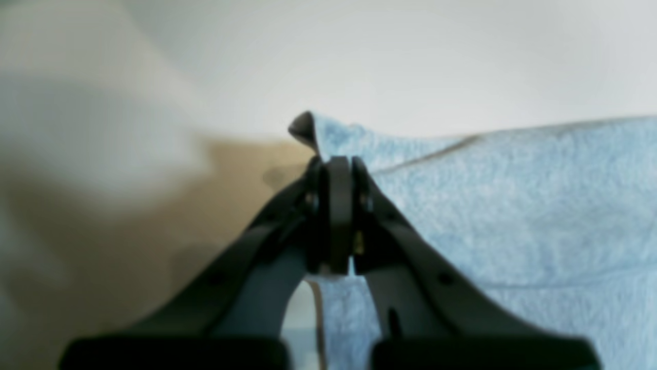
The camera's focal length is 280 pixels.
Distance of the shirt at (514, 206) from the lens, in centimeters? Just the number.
16.7

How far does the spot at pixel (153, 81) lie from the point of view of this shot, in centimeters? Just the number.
16.2

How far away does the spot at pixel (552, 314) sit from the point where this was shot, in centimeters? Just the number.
15.6

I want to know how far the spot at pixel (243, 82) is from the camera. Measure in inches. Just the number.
6.6

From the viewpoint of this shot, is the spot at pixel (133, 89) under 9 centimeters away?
no

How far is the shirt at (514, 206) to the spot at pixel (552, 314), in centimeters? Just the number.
6.3

